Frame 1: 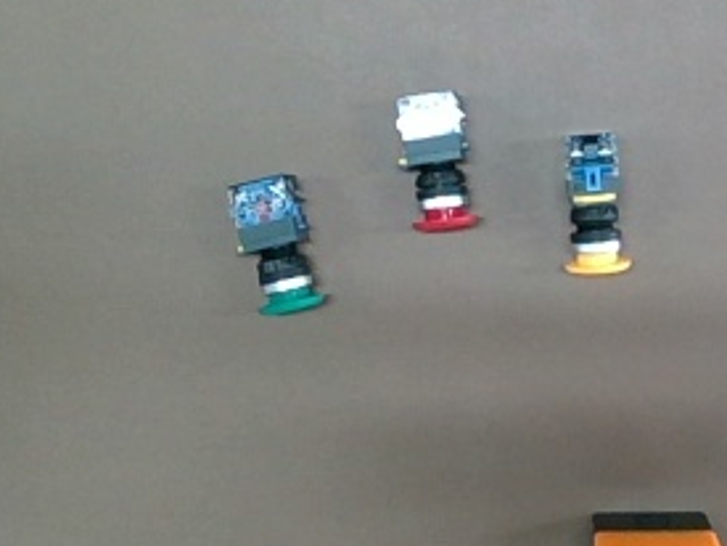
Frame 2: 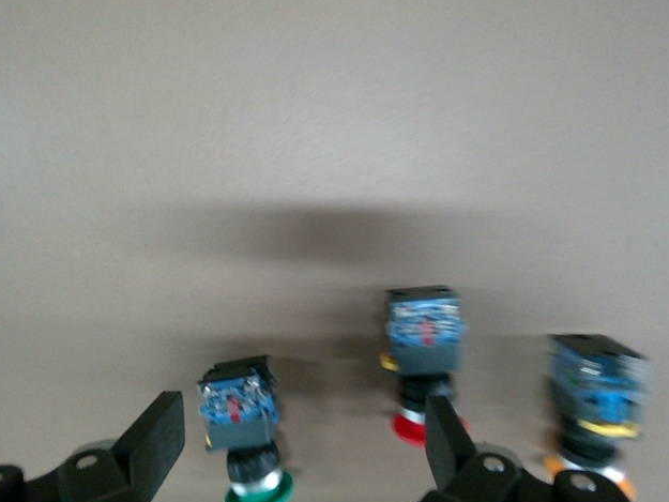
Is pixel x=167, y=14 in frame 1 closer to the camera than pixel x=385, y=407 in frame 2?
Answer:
No
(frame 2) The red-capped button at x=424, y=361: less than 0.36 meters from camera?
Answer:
Yes
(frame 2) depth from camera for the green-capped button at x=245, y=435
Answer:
Approximately 0.214 meters
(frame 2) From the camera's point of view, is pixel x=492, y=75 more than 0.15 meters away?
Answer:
Yes
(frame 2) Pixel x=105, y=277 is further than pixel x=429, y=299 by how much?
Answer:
Approximately 0.032 meters
